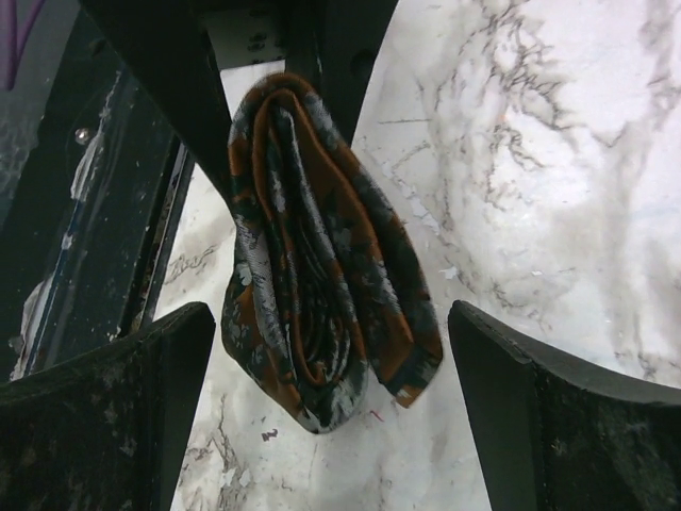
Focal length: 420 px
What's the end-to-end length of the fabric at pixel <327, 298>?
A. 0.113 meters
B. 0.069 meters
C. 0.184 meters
A
